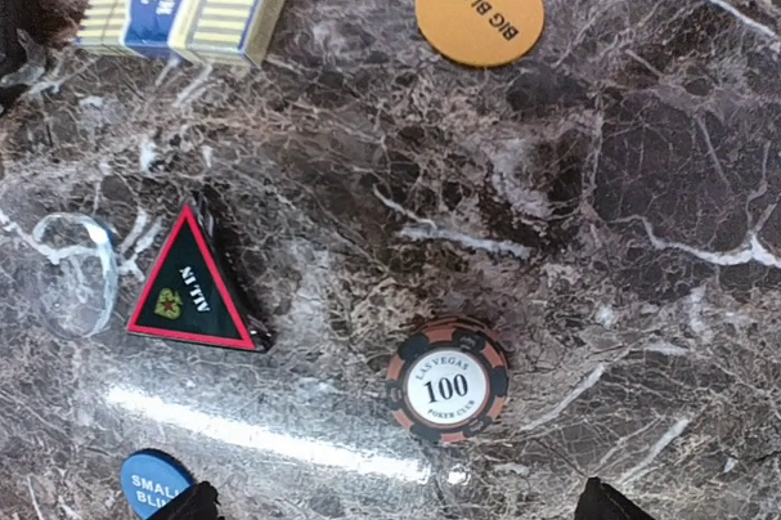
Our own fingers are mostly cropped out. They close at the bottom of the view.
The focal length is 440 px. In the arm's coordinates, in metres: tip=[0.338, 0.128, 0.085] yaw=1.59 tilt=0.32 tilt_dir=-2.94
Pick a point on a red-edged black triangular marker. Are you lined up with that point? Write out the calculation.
Red-edged black triangular marker: pixel (191, 288)
Spot straight below the gripper: (408, 427)
Offset right in the picture ≈ -0.083 m
Offset up in the picture ≈ 0.046 m
Picture right, in the arm's axes = (cos(yaw), sin(yaw)) = (cos(1.59), sin(1.59)) = (-0.019, 1.000)
Picture up, in the arm's axes = (-sin(yaw), cos(yaw)) = (-1.000, -0.019)
Move = offset right · picture right + offset up · picture up = -0.083 · (-0.019, 1.000) + 0.046 · (-1.000, -0.019) = (-0.044, -0.084) m
New position = tip + move = (0.338, 0.128) + (-0.044, -0.084) = (0.294, 0.044) m
Length of the move = √((-0.044)² + (-0.084)²) = 0.095 m
Lined up (within 0.02 m)? 0.095 ≥ 0.02, so no
